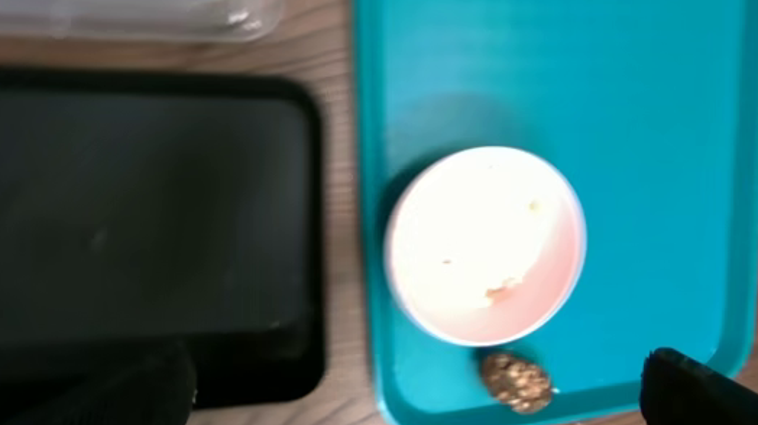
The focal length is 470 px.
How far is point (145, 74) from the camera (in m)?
0.260
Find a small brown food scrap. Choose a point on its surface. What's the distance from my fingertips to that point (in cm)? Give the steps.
Where the fingertips would meet: at (415, 365), depth ≈ 9.5 cm
Small brown food scrap: at (515, 379), depth ≈ 32.2 cm
Forward = object depth - fingertip depth = 32.2 - 9.5 = 22.7 cm
Right of the fingertips ≈ 6.7 cm
Down from the fingertips ≈ 9.0 cm
Straight-line distance = √(forward² + right² + down²) = √(22.7² + 6.7² + 9.0²) = 25.3 cm
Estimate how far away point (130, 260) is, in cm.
27.7
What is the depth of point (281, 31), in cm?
28.2
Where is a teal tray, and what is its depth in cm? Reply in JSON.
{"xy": [573, 48], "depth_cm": 32.2}
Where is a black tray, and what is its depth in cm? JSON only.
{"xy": [139, 175], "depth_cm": 27.2}
